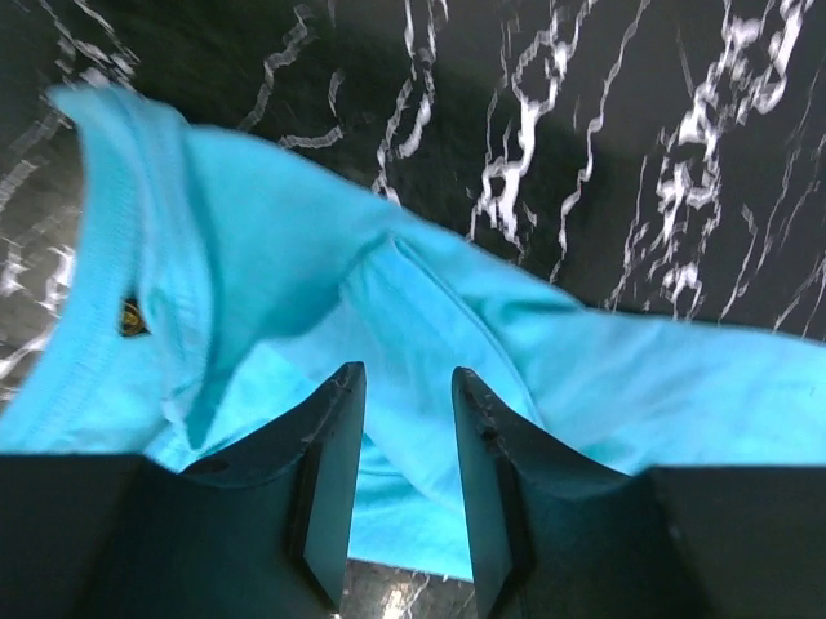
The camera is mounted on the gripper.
If the robot shifts sideways to the camera's right, does it go toward or away from the turquoise cloth seen at [271, 271]?
Answer:
Away from
If the small dark label seen at [133, 325] were slid right in the camera's view with the gripper held still, would the two get closer?
Answer:
Yes
From the middle of the image, which direction, left or right, should a sideways sweep go so that it meets the turquoise cloth seen at [271, 271] on its way to the border?
Answer:
Left
